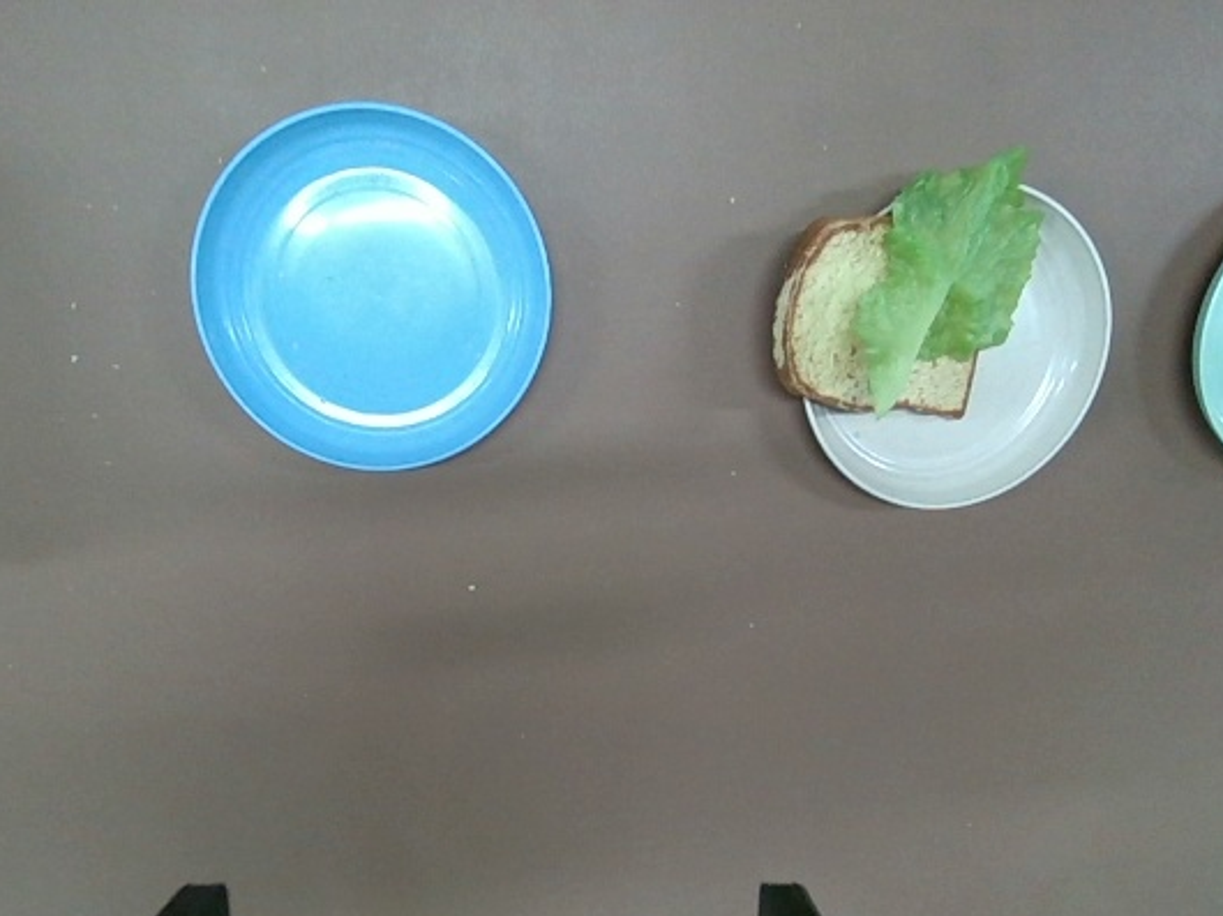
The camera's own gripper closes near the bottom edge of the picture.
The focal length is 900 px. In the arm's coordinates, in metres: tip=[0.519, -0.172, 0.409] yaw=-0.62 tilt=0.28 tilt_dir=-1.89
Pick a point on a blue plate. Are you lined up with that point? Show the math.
Blue plate: at (374, 278)
Spot straight below the gripper: (479, 442)
Gap right in the picture ≈ -0.055 m
Gap up in the picture ≈ 0.095 m
Picture right, in the arm's axes = (cos(yaw), sin(yaw)) = (cos(-0.62), sin(-0.62)) = (0.814, -0.581)
Picture up, in the arm's axes = (-sin(yaw), cos(yaw)) = (0.581, 0.814)
Move = gap right * picture right + gap up * picture up = -0.055 * (0.814, -0.581) + 0.095 * (0.581, 0.814) = (0.010, 0.109) m
Target = tip + move = (0.519, -0.172) + (0.010, 0.109) = (0.529, -0.063) m
Distance to move = sqrt(0.010^2 + 0.109^2) = 0.109 m
Lined up (within 0.02 m)? 0.109 >= 0.02, so no
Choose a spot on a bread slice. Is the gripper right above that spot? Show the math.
Bread slice: at (836, 264)
Spot straight below the gripper: (479, 442)
Gap right in the picture ≈ 0.201 m
Gap up in the picture ≈ 0.098 m
Picture right, in the arm's axes = (cos(yaw), sin(yaw)) = (cos(-0.62), sin(-0.62)) = (0.814, -0.581)
Picture up, in the arm's axes = (-sin(yaw), cos(yaw)) = (0.581, 0.814)
Move = gap right * picture right + gap up * picture up = 0.201 * (0.814, -0.581) + 0.098 * (0.581, 0.814) = (0.221, -0.037) m
Target = tip + move = (0.519, -0.172) + (0.221, -0.037) = (0.740, -0.209) m
Distance to move = sqrt(0.221^2 + (-0.037)^2) = 0.224 m
Lined up (within 0.02 m)? 0.224 >= 0.02, so no
